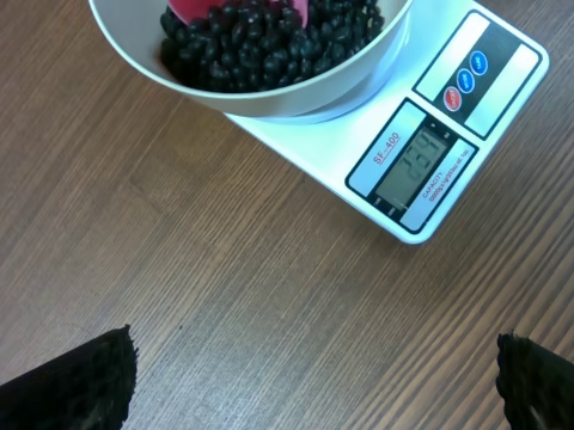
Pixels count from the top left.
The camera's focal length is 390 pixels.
What about the scale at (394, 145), within 0.2 metres of the jaw tips? (yes/no)
yes
